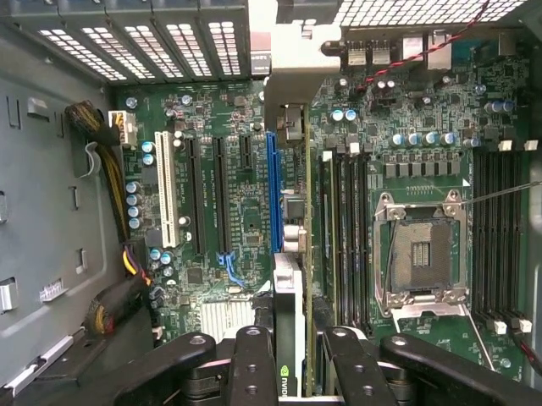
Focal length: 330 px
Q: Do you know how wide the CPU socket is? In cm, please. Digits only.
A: 7.8
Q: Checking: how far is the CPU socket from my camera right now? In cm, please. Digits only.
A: 26.7
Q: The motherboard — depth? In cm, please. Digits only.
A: 26.1
